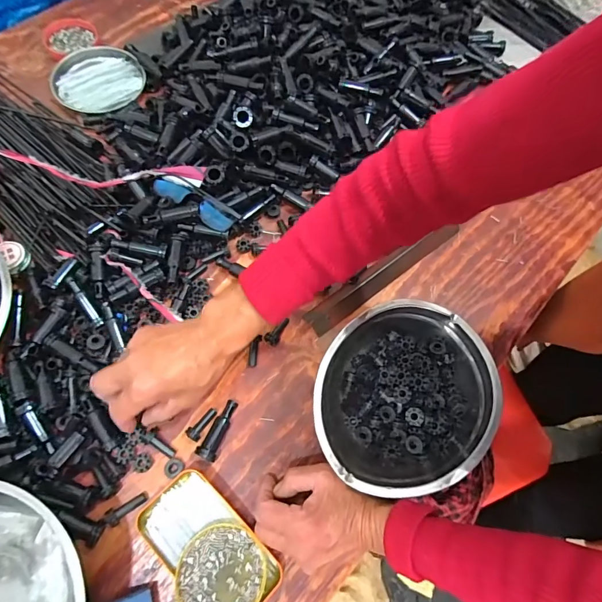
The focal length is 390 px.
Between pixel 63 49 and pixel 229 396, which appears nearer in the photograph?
pixel 229 396

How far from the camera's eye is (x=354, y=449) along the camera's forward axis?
1.448ft

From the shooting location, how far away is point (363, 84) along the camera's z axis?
0.60 m

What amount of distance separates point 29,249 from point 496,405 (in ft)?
1.88

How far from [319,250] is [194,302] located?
0.22m

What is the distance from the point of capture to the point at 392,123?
0.60m

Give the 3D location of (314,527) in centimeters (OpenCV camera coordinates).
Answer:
(1.2, 20.9, 36.4)

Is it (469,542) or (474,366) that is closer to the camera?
(469,542)

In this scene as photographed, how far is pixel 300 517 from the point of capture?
36.6 centimetres

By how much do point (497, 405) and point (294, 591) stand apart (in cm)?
28.5

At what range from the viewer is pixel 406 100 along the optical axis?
0.61 meters

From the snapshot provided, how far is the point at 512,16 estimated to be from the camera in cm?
78.3

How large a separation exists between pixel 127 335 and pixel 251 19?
0.51 meters

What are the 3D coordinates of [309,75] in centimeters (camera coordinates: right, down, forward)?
(1.2, -32.8, 57.3)

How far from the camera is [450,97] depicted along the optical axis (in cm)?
66.2

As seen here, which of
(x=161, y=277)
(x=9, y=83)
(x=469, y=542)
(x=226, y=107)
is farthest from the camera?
(x=9, y=83)

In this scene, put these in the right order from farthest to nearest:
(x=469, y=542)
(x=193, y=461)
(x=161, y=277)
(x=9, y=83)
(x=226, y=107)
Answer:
(x=9, y=83) → (x=226, y=107) → (x=161, y=277) → (x=193, y=461) → (x=469, y=542)

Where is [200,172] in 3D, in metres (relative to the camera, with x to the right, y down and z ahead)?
(-0.131, -0.167, 0.512)

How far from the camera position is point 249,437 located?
0.45 metres

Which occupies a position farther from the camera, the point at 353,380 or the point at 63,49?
the point at 63,49

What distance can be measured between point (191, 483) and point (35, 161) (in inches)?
17.76

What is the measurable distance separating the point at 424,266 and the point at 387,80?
1.014 feet

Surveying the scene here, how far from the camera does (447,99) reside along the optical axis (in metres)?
0.66
